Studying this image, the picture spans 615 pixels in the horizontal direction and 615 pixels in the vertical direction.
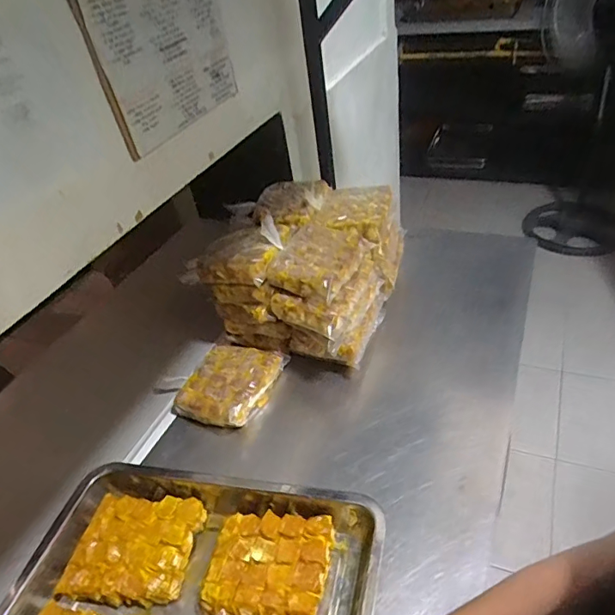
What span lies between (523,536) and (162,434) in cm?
107.0

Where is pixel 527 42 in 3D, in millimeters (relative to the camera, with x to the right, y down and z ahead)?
(969, -1146, 2184)

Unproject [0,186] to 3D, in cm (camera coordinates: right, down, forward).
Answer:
(-30.5, -11.7, 52.5)

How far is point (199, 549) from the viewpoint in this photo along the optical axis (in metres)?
0.582

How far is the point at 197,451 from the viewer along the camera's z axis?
0.712m

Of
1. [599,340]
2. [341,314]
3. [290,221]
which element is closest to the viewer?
[341,314]

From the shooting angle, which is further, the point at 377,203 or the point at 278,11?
the point at 278,11

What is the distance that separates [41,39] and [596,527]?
1.548 m

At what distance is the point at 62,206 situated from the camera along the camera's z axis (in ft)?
1.932

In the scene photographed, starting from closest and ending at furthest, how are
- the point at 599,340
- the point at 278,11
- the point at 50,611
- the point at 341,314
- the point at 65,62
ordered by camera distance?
the point at 50,611
the point at 65,62
the point at 341,314
the point at 278,11
the point at 599,340

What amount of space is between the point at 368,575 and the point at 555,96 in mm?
2412

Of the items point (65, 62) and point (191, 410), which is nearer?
point (65, 62)

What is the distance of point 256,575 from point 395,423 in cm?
27.9

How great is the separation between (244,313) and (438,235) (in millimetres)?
499

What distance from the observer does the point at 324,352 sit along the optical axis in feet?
2.431

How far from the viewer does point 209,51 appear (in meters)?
0.781

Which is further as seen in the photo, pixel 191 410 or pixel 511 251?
pixel 511 251

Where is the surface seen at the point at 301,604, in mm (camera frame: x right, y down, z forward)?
(-5, 302, 475)

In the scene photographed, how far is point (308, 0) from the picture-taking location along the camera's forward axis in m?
0.917

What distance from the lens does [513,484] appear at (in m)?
1.340

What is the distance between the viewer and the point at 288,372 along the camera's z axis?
0.774 metres

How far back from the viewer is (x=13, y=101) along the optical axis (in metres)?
0.533

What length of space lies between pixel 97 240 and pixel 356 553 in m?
0.489
